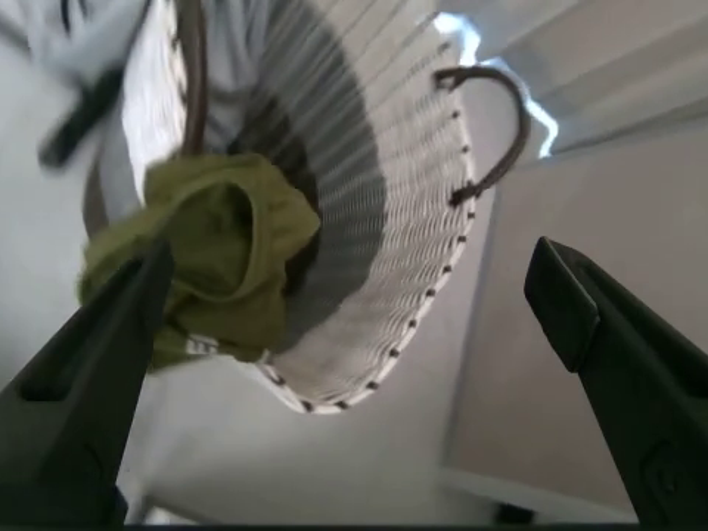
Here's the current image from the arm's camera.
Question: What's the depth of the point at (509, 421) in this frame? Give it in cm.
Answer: 93.7 cm.

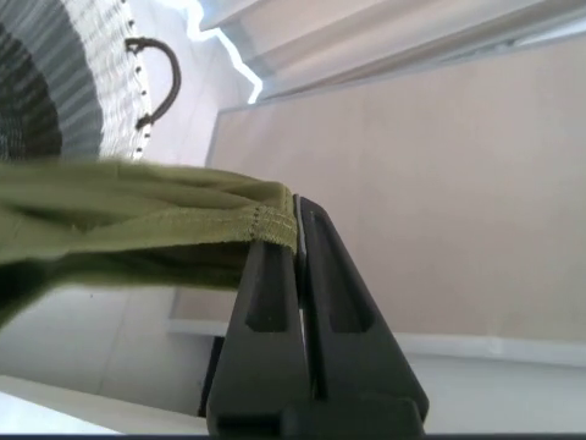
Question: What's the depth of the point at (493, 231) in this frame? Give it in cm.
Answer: 89.6 cm.

